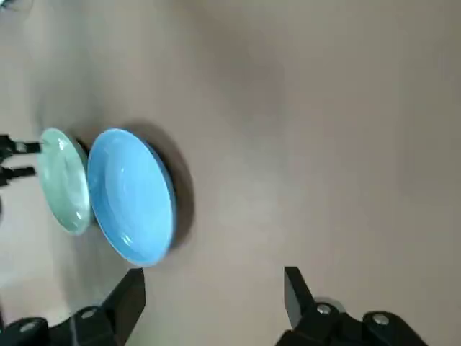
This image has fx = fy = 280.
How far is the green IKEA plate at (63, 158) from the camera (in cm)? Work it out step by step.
Real size ~ 18.2 cm
Opposite edges: (59, 130), (69, 232)
Apparent size = sqrt((69 - 59)**2 + (232 - 130)**2) = 102 px
Depth = focal length * real size / apparent size = 280 * 18.2 / 102 = 50.0 cm
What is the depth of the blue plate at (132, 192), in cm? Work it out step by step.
Real size ~ 19.2 cm
Opposite edges: (114, 128), (151, 265)
Apparent size = sqrt((151 - 114)**2 + (265 - 128)**2) = 142 px
Depth = focal length * real size / apparent size = 280 * 19.2 / 142 = 37.9 cm
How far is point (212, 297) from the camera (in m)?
0.366
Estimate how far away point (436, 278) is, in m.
0.218
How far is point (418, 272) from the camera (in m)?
0.224
